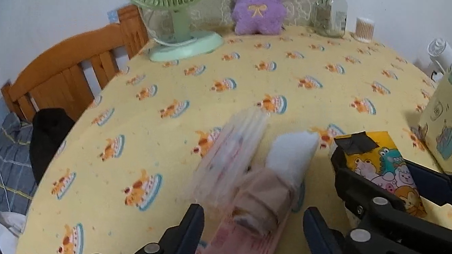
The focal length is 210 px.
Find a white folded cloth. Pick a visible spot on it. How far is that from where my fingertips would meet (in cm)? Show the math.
Where the fingertips would meet: pixel (251, 209), depth ~ 13.1 cm
White folded cloth: pixel (294, 155), depth ~ 14.5 cm
Forward = object depth - fingertip depth = 14.5 - 13.1 = 1.4 cm
Right of the fingertips ~ 3.0 cm
Down from the fingertips ~ -3.4 cm
Straight-line distance = sqrt(forward**2 + right**2 + down**2) = sqrt(1.4**2 + 3.0**2 + (-3.4)**2) = 4.7 cm
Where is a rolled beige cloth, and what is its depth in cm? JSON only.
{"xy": [263, 202], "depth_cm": 11.3}
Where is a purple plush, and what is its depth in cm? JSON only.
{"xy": [258, 3], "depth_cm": 40.0}
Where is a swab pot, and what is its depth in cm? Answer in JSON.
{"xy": [365, 28], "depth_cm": 43.3}
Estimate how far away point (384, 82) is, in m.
0.28
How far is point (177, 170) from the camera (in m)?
0.17
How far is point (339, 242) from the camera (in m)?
0.07
